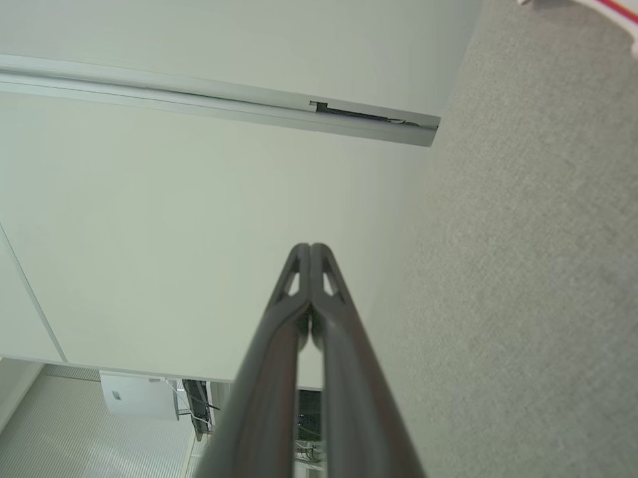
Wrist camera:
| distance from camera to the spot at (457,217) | 276 millimeters |
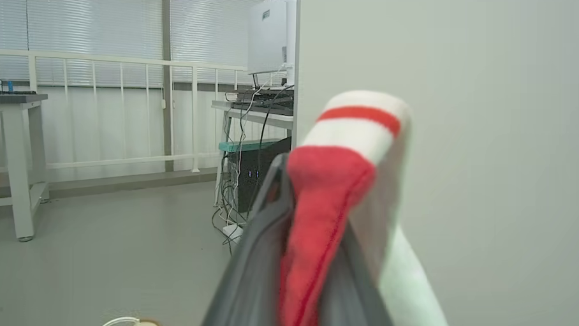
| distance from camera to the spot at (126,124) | 2759 millimeters |
